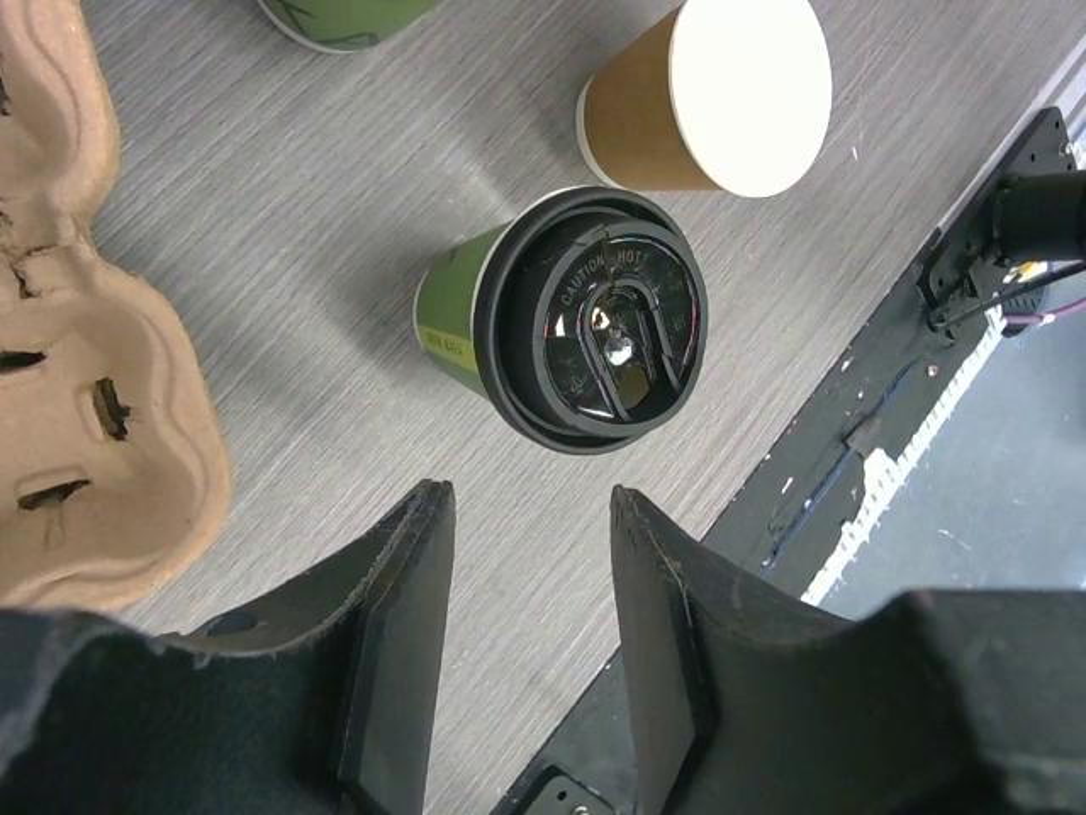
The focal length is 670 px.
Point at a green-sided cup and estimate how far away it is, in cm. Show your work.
Position in the image: (567, 313)
Opposite edges: (513, 220), (632, 438)
Apparent size = √((632 - 513)² + (438 - 220)²) = 248 px
Real size ≈ 7.9 cm
Distance = focal length × real size / apparent size = 670 × 7.9 / 248 = 21.3 cm
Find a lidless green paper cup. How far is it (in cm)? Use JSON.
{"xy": [333, 26], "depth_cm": 23.0}
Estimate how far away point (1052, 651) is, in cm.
3.3
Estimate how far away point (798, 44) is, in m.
0.271
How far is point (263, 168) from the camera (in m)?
0.268
